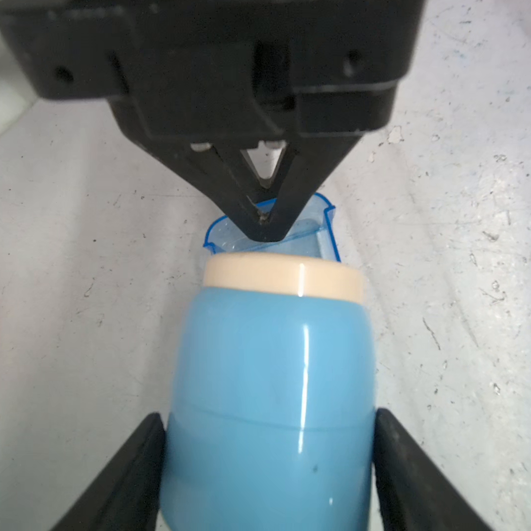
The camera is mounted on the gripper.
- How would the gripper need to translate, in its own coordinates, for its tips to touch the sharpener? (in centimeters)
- right 0 cm, up 3 cm, back 1 cm
